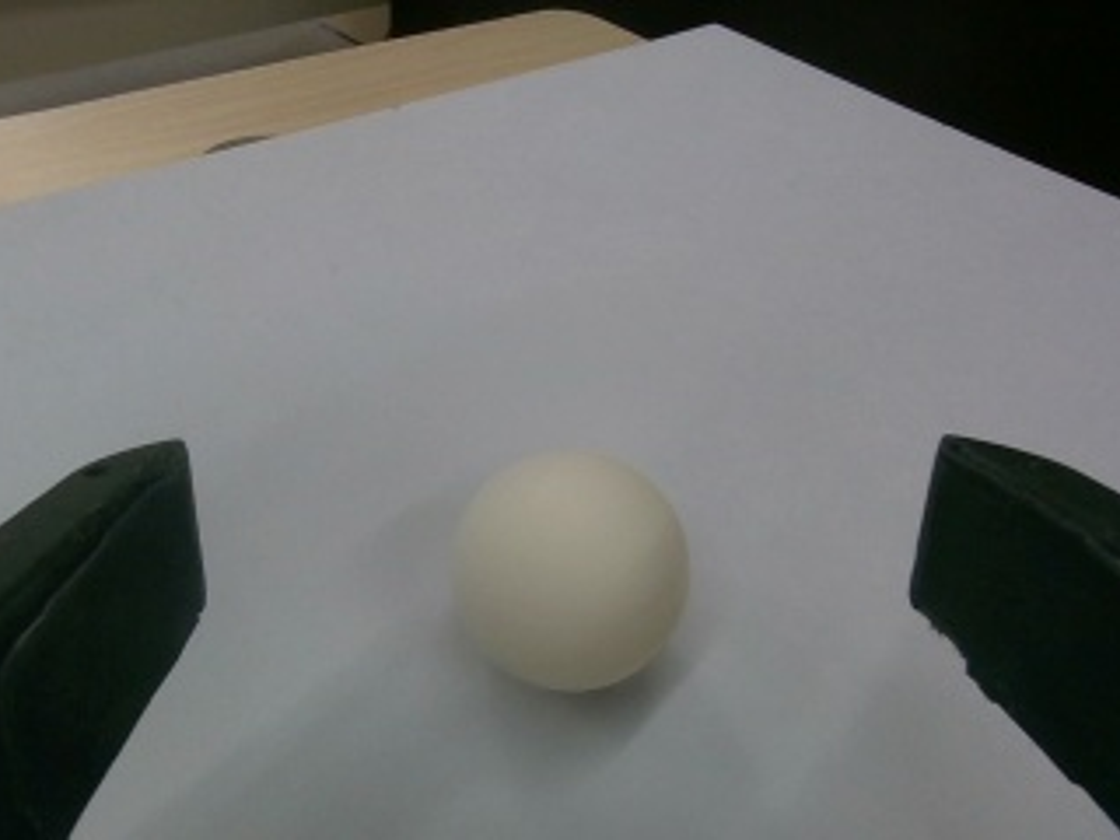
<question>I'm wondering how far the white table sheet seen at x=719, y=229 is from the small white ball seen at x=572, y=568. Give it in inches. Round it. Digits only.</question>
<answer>7</answer>
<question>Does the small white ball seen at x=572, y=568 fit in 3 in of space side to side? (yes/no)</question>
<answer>Yes.</answer>
